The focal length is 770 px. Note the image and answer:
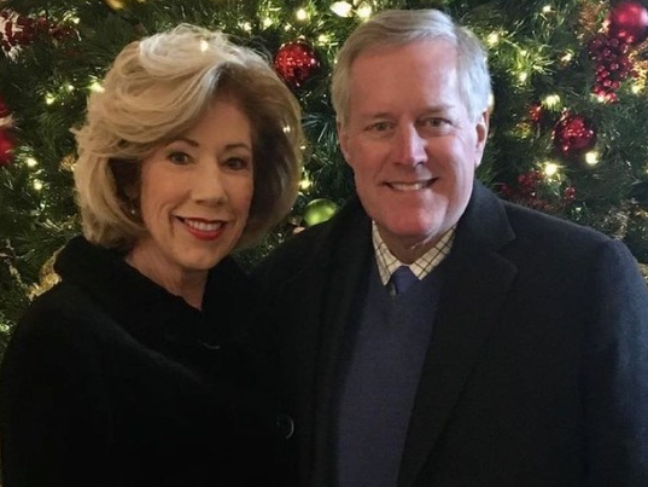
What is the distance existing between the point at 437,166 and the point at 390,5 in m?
0.59

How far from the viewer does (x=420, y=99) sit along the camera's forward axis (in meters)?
1.19

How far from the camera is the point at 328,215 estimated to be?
1655mm

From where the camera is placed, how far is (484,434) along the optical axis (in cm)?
111

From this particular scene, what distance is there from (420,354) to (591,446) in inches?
11.1

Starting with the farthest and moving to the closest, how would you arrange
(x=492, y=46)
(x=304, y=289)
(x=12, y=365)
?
(x=492, y=46) > (x=304, y=289) > (x=12, y=365)

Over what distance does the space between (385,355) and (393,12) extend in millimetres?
550

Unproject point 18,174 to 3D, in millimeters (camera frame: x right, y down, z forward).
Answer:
(-836, -188, 2100)

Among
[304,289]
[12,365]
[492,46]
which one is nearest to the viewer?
[12,365]

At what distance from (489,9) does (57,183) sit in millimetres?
1087

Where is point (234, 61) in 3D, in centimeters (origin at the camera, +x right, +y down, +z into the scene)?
(-15, -30, 125)

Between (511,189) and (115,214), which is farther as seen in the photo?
(511,189)

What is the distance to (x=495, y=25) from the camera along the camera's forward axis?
169cm

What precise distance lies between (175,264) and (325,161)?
0.56m

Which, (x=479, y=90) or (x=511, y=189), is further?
(x=511, y=189)

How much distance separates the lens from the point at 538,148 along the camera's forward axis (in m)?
1.75

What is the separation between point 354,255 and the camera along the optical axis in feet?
4.48

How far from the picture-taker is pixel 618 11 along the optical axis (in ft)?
5.85

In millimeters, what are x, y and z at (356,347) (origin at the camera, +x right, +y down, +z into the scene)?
(54, 172, 1277)

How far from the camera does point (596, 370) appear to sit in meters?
1.08

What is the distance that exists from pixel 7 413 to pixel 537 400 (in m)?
0.74

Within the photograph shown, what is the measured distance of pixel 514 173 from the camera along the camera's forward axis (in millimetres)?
1805
